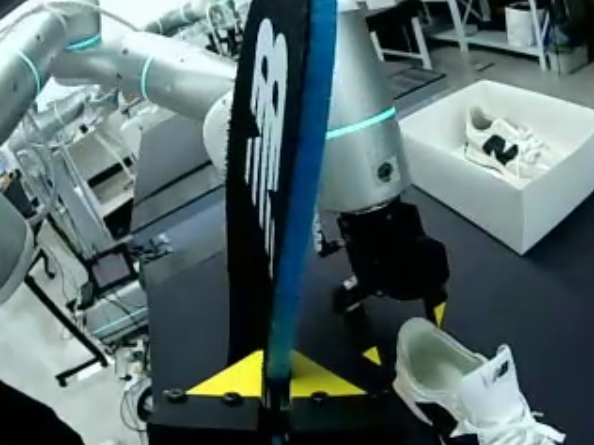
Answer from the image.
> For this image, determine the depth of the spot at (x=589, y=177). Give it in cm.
59.0 centimetres.
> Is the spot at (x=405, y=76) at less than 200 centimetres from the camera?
Yes.
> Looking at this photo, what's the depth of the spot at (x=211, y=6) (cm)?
138.9 centimetres.
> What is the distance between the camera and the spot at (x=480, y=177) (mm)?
607 millimetres.
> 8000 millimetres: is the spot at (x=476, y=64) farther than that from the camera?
No.
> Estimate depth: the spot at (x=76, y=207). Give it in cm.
186.8 centimetres.
